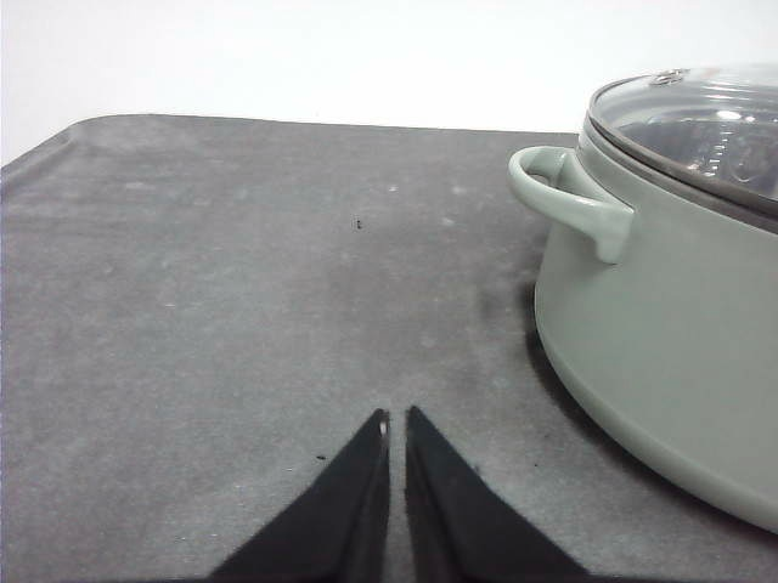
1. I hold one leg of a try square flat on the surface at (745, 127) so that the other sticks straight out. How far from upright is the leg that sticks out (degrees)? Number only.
64
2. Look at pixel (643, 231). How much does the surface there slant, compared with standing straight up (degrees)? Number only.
4
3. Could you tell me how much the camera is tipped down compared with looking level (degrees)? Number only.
33
